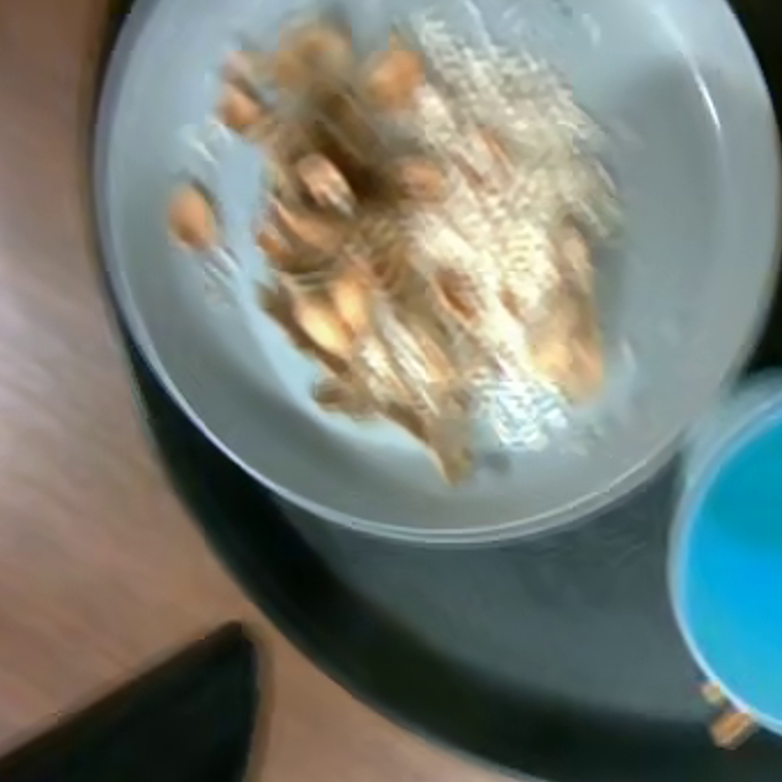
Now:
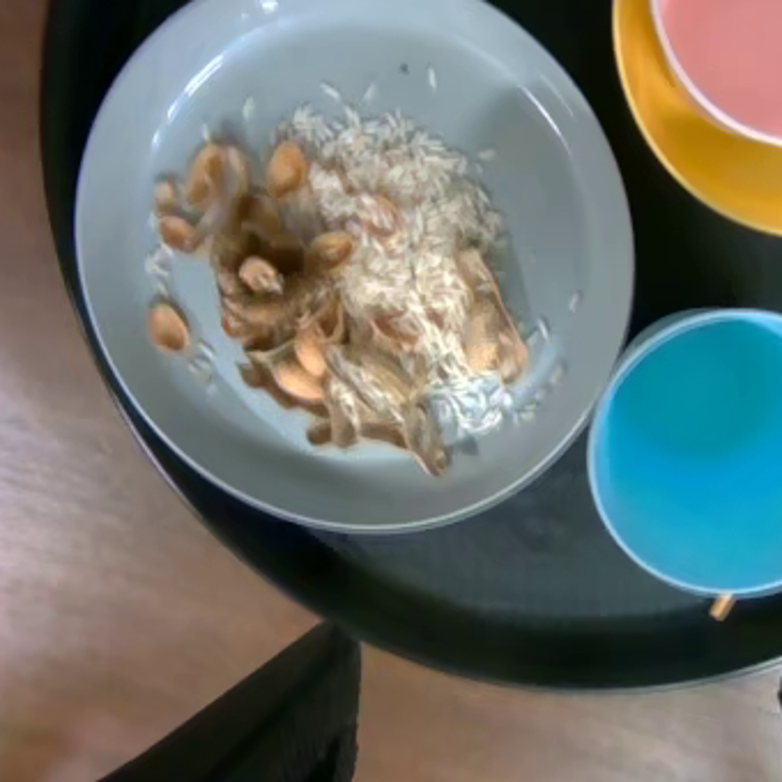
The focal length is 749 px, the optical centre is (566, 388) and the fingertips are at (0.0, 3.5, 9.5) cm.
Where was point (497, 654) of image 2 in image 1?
[465, 718]
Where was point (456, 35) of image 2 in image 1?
out of view
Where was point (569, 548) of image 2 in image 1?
[579, 613]
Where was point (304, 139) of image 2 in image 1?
[425, 55]
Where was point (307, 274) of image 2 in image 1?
[381, 206]
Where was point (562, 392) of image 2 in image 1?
[627, 431]
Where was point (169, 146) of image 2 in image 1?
[258, 5]
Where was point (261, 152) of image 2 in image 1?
[371, 53]
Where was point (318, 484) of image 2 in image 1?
[309, 452]
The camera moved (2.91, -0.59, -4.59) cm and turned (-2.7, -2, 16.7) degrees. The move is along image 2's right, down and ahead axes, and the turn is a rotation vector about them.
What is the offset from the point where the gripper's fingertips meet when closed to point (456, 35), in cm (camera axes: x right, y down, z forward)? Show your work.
In image 1: out of view, so can't triangulate
Estimated depth ≈ 24.4 cm
Right of the camera = (x − centre x) × depth / focal length = (456 − 566) × 24.4 / 749 = -3.6 cm
Down from the camera = (y − centre y) × depth / focal length = (35 − 388) × 24.4 / 749 = -11.5 cm
From the fingertips = (right, down, depth) − fingertips = (-3.6, -11.5, 24.4) − (0.0, 3.5, 9.5) = (-3.6, -15.0, 14.9) cm
Would the fingertips close on that exact spot? no
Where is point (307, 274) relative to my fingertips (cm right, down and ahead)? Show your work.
In image 1: (381, 206)
Lens distortion: small
Without the rotation = (381, 206) rotated by (2.7, 2, -16.7) degrees = (357, 228)
Shift in x = 357 − 307 = 50 px
Pixels from centre = 357 − 566 = -209 px
Depth = (focal length × move right − pixels from centre × move ahead) / shift = (749 × 2.91 − (-209) × (-4.59)) / 50 = (2179.59 − 959.31) / 50 = 1220.28 / 50 = 24.4 cm
Right of the camera = (x − centre x) × depth / focal length = (307 − 566) × 24.4 / 749 = -8.4 cm
Down from the camera = (y − centre y) × depth / focal length = (274 − 388) × 24.4 / 749 = -3.7 cm
From the fingertips = (right, down, depth) − fingertips = (-8.4, -3.7, 24.4) − (0.0, 3.5, 9.5) = (-8.4, -7.2, 14.9) cm
Would the fingertips close on that exact spot? no
